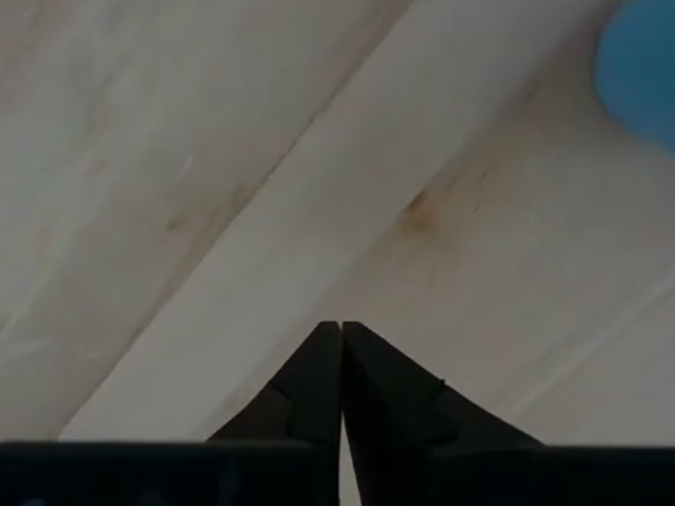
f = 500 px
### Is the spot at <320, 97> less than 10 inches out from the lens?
Yes.

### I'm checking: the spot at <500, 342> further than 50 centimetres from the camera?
No.

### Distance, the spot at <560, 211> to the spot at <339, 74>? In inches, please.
Approximately 3.7 inches.

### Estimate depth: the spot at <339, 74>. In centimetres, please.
Approximately 17.9 centimetres.

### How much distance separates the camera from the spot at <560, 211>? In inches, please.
Approximately 7.5 inches.

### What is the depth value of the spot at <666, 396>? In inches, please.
Approximately 8.2 inches.

